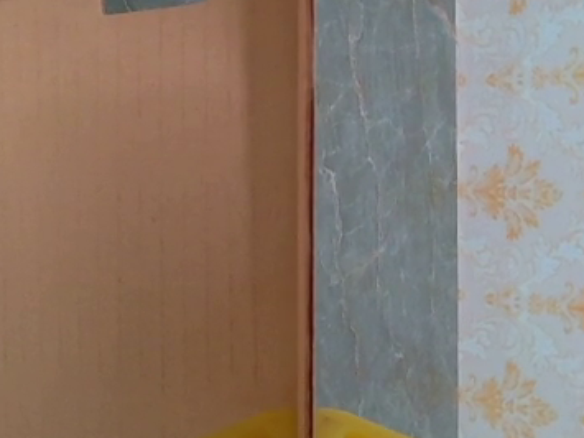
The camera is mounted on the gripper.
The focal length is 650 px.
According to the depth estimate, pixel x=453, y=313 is 43.2 centimeters from the camera.
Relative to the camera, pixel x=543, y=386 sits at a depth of 41.5 centimeters.
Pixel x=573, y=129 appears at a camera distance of 38.1 centimeters.
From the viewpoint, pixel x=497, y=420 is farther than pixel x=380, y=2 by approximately 11.1 centimeters.
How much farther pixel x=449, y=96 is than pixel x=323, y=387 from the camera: 10.1 centimeters.
